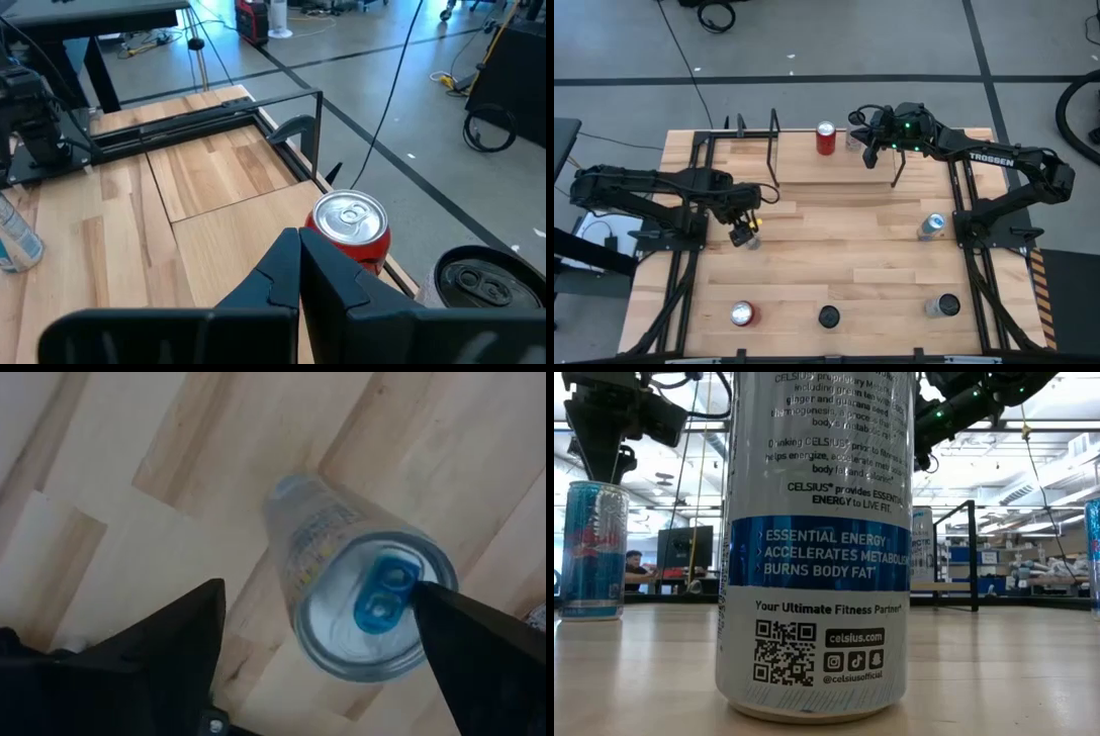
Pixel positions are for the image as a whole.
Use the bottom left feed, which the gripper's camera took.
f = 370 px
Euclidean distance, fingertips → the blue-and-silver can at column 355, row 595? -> roughly 8 mm
